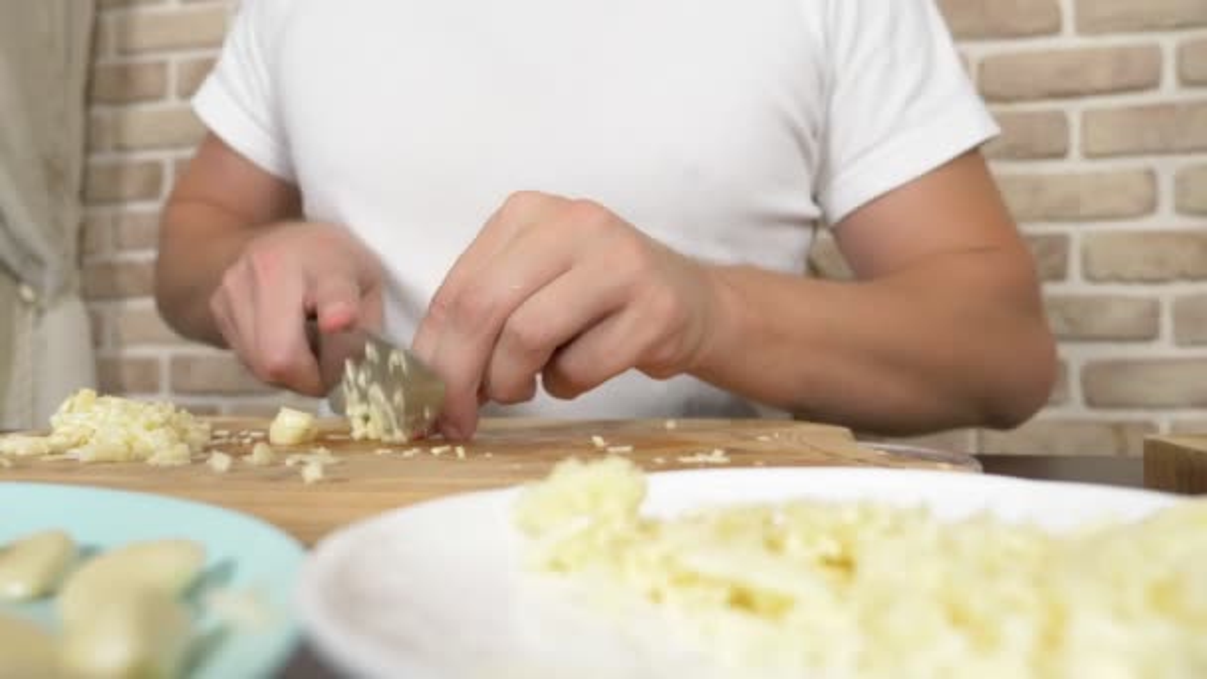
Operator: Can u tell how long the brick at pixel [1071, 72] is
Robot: 0.7 feet
